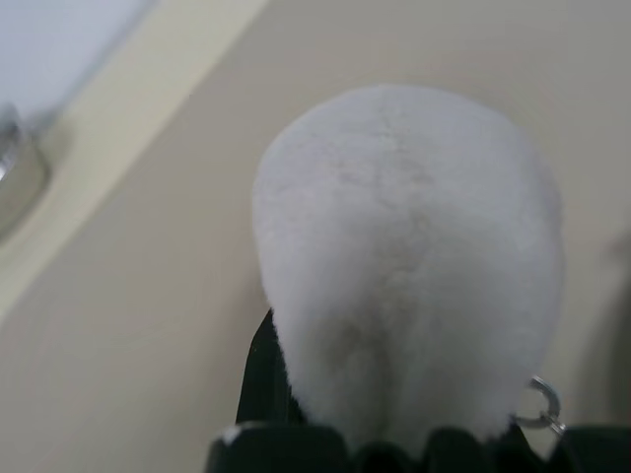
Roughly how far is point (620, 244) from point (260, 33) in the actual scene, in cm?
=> Looks like 26.6 cm.
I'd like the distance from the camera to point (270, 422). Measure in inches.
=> 2.6 in or so.
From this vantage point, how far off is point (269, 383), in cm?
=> About 6.8 cm.
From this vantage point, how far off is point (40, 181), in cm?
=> 34.0 cm from the camera.
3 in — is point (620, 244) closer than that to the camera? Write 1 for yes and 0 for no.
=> 0
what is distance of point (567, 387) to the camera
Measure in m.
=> I'd say 0.122 m.
